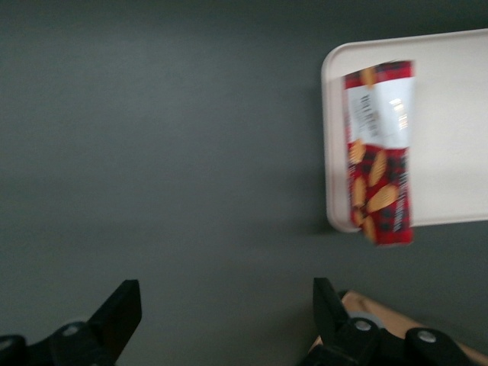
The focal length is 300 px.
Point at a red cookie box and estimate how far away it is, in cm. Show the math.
Position in the image: (378, 152)
Opposite edges: (378, 65), (378, 244)
Apparent size = 244 - 65 = 179 px
Physical size ~ 20.9 cm
Distance = focal length * physical size / apparent size = 300 * 20.9 / 179 = 35.0 cm
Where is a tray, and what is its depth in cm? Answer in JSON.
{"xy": [449, 137], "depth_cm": 41.9}
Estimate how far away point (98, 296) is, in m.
0.492
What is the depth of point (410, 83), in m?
0.297
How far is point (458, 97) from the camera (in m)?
0.407
